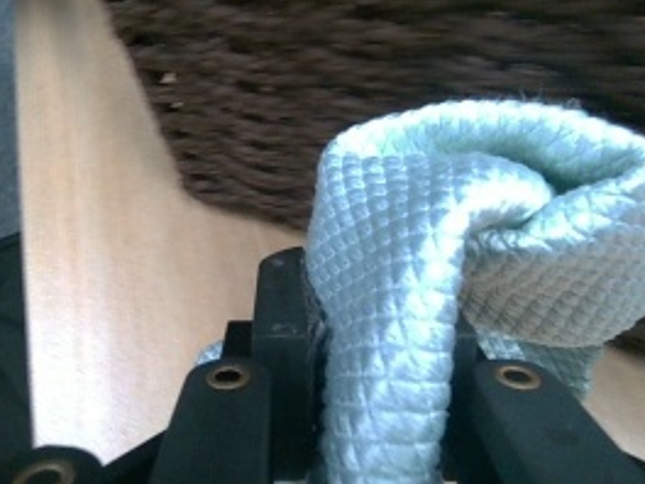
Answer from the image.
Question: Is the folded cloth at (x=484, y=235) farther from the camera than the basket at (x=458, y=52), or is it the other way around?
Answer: the basket

